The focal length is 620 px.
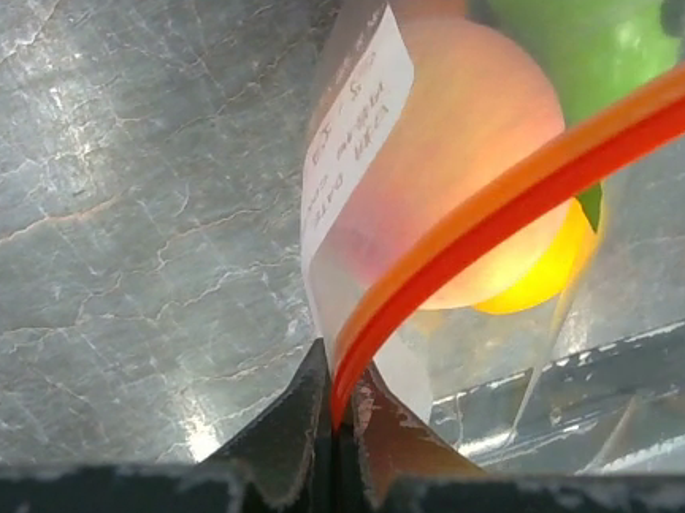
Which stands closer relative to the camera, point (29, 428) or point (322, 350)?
point (322, 350)

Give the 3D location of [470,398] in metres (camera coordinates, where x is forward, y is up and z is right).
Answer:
(0.408, -0.094, 0.085)

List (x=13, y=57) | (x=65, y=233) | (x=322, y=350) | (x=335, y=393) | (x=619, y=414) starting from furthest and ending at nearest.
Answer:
(x=619, y=414), (x=65, y=233), (x=13, y=57), (x=322, y=350), (x=335, y=393)

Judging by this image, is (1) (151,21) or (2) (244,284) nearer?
(1) (151,21)

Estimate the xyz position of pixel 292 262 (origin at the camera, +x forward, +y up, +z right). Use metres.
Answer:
(0.331, -0.003, -0.027)

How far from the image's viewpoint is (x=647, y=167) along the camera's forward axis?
36.3 centimetres

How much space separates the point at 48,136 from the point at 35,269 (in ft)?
0.219

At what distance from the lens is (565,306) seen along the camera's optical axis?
39.4 cm

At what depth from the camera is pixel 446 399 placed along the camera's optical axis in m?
0.403

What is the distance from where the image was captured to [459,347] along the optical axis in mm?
387

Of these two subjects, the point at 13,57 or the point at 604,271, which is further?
the point at 604,271

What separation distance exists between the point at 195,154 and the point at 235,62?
0.047 m

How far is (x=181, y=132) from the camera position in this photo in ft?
0.944

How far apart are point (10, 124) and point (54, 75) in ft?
0.097

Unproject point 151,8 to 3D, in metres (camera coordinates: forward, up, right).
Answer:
(0.263, 0.105, -0.081)

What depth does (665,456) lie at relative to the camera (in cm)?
48.7

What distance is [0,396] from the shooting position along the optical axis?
0.323 meters

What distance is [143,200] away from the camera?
0.297m

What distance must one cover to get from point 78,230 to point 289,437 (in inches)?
9.58

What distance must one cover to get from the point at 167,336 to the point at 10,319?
0.251 ft

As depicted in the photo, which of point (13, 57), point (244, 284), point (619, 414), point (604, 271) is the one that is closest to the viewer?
point (13, 57)

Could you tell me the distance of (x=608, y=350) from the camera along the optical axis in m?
0.422

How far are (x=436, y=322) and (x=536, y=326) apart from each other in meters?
0.071
